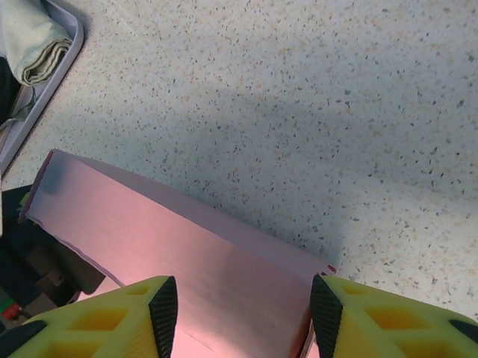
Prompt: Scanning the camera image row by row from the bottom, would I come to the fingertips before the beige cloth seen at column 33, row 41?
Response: yes

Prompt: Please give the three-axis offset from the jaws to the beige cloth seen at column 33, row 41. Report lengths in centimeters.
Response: left by 26.7 centimeters, then up by 7.0 centimeters, then forward by 34.3 centimeters

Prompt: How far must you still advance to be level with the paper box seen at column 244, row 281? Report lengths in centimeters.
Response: 1.9 centimeters

